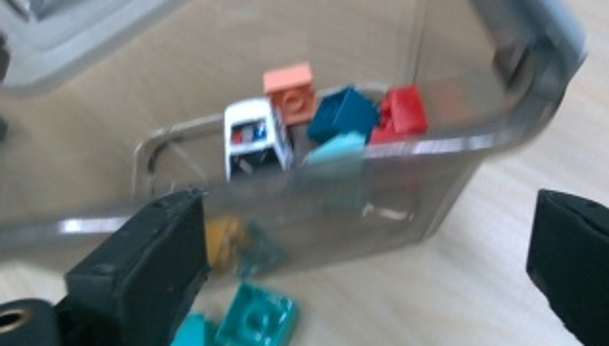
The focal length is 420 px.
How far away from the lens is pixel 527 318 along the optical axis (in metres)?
0.212

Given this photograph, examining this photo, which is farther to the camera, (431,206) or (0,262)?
(431,206)

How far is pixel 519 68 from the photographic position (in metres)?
0.145

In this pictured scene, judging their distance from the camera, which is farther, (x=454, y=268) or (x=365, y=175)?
(x=454, y=268)

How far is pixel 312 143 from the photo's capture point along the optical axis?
28.4cm

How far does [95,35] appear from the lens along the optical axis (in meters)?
0.365

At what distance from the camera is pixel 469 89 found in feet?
0.632

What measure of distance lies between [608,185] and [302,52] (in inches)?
8.74

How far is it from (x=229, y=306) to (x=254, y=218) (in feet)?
0.246

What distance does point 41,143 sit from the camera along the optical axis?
1.075 ft

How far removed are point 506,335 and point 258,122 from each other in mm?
180

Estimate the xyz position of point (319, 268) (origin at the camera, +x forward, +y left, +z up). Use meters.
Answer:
(0.244, -0.009, -0.056)

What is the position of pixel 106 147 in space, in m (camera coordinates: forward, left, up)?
(0.317, 0.145, 0.019)

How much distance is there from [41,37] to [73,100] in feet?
0.218

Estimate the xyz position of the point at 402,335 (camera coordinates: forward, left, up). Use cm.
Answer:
(21.8, -5.3, -8.7)

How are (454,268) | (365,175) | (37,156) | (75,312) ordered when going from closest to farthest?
(75,312) → (365,175) → (454,268) → (37,156)

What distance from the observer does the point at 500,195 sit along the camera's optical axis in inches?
9.84

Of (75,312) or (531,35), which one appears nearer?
(75,312)

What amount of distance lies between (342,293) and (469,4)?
0.526 feet

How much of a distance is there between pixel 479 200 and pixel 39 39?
0.367m

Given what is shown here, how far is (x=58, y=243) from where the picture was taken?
127 mm

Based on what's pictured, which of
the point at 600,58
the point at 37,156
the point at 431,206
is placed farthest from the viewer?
the point at 37,156

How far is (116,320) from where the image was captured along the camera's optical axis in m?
0.064
